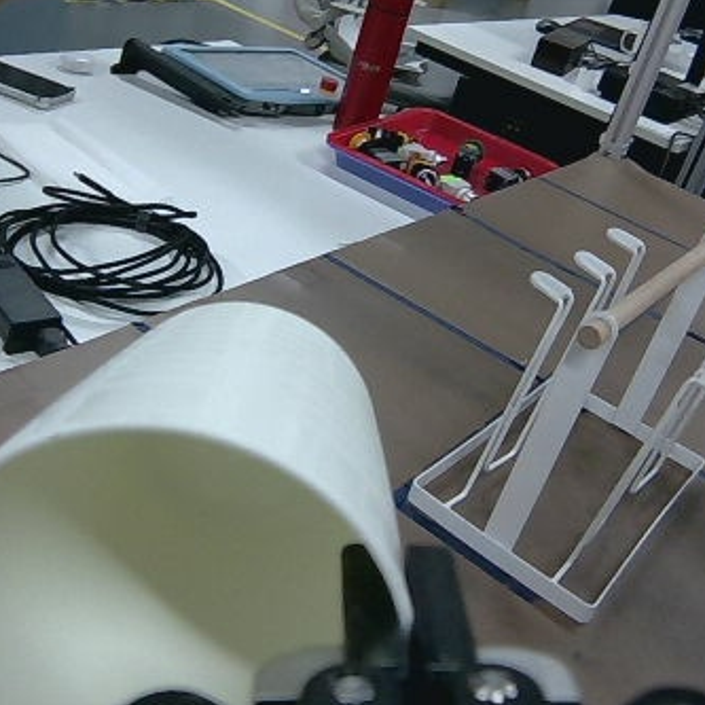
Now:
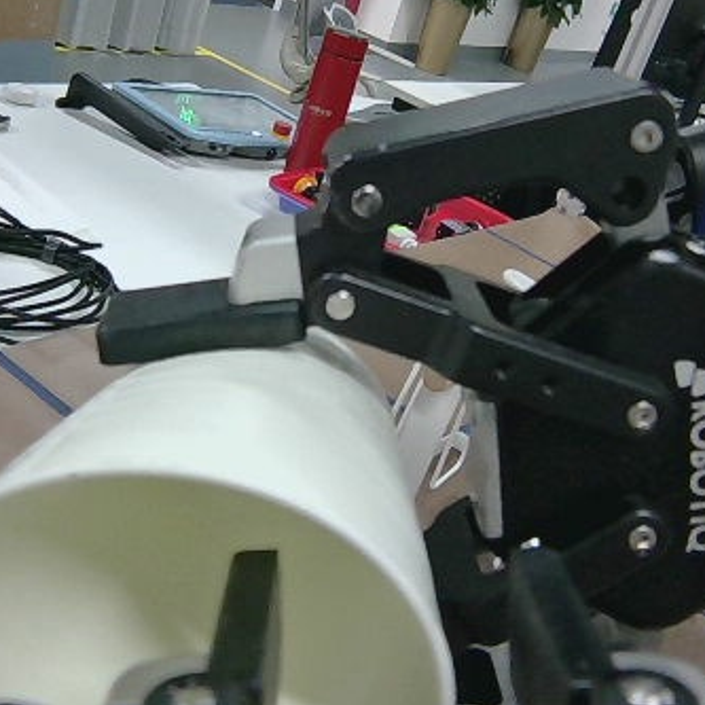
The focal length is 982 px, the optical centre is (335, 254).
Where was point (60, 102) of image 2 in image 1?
[114, 68]
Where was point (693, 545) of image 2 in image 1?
moved
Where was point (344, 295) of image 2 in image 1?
moved
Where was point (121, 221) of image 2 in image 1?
[201, 187]
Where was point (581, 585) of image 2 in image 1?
moved
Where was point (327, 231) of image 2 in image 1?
moved
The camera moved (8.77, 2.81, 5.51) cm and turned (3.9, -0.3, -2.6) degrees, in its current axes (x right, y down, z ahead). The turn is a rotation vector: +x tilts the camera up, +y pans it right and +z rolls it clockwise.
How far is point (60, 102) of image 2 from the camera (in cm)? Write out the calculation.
In image 1: (114, 68)
Lens distortion: small
Corrected for the turn = (114, 68) rotated by (-3.9, 0.3, 2.6) degrees = (129, 127)
Shift in x = 129 - 60 = 69 px
Pixels from centre = 129 - 335 = -206 px
Depth = (focal length × move right - pixels from centre × move ahead) / shift = (982 × 8.77 - (-206) × 5.51) / 69 = (8612.14 - (-1135.06)) / 69 = 9747.2 / 69 = 141.3 cm
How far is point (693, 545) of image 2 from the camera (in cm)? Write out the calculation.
In image 1: it moved, so can't triangulate
Depth ≈ 19.3 cm
